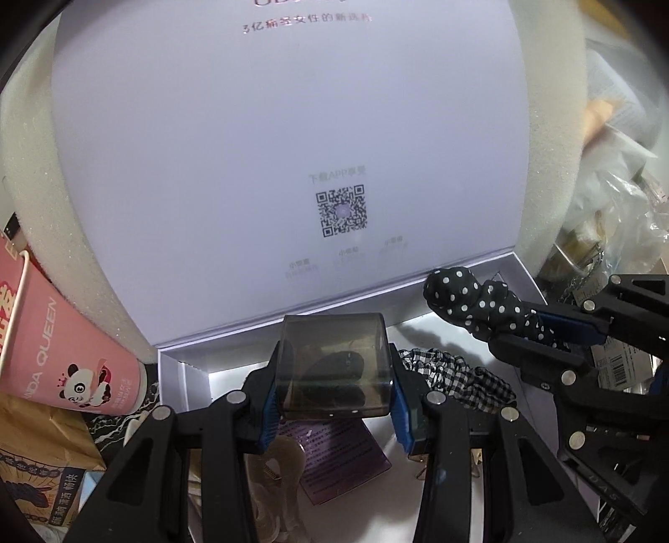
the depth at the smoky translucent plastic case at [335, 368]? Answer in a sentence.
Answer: It's roughly 90 mm from the lens.
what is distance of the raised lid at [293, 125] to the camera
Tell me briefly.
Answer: Estimated at 73 mm.
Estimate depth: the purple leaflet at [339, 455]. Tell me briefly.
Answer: About 119 mm from the camera.
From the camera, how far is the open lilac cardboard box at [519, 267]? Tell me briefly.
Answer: Approximately 135 mm.
